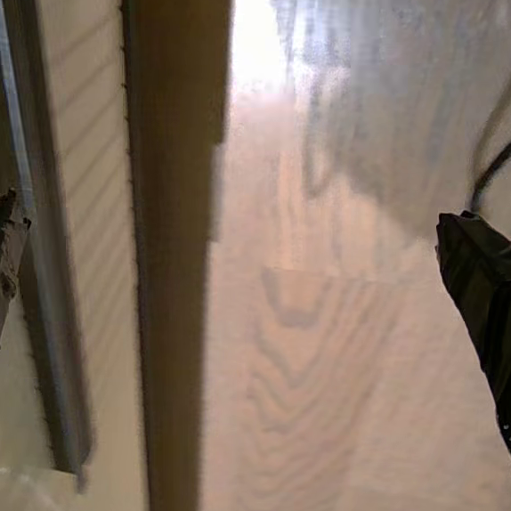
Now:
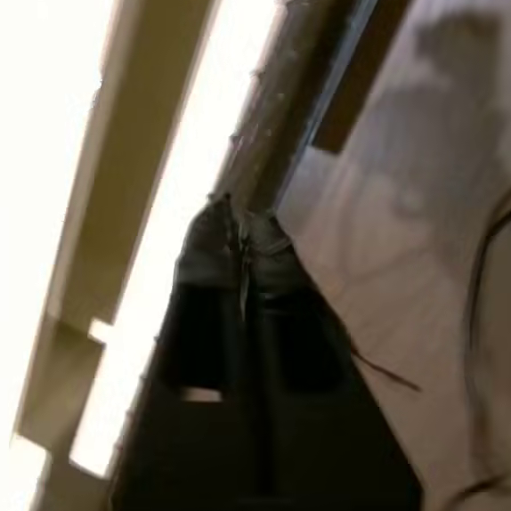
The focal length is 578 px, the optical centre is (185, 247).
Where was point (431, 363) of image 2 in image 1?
[456, 345]
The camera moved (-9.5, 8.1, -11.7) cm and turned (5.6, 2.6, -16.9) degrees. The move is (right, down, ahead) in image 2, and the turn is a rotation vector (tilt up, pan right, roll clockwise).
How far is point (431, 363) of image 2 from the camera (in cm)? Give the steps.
Match in image 1: (456, 345)
Lens distortion: small
With the camera's turn undone = (456, 345) rotated by (-5.6, -2.6, 16.9) degrees = (384, 473)
Shift in y = 473 - 363 = 110 px
Pixels from centre = 473 - 247 = 226 px
Depth = (focal length * move down - pixels from centre * move ahead) / shift = (578 * 8.1 - 226 * (-11.7)) / 110 = (4681.8 - (-2644.2)) / 110 = 7326 / 110 = 66.6 cm
